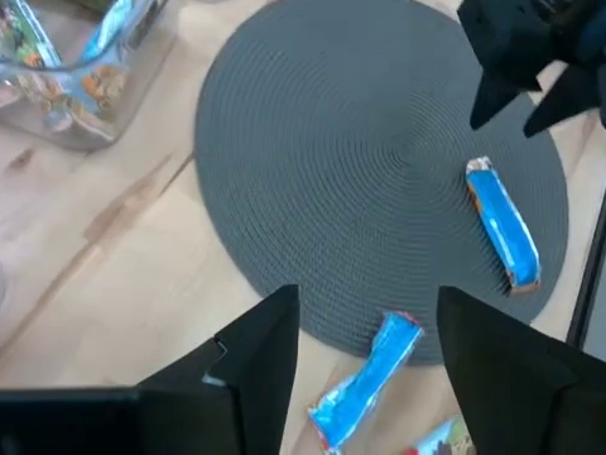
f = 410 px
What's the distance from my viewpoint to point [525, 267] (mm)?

349 mm

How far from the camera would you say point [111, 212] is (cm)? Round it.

29 cm

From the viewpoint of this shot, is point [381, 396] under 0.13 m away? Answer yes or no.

No

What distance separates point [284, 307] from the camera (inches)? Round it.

4 in

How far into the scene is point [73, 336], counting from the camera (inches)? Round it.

10 in

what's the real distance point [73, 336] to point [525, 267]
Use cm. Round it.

35 cm

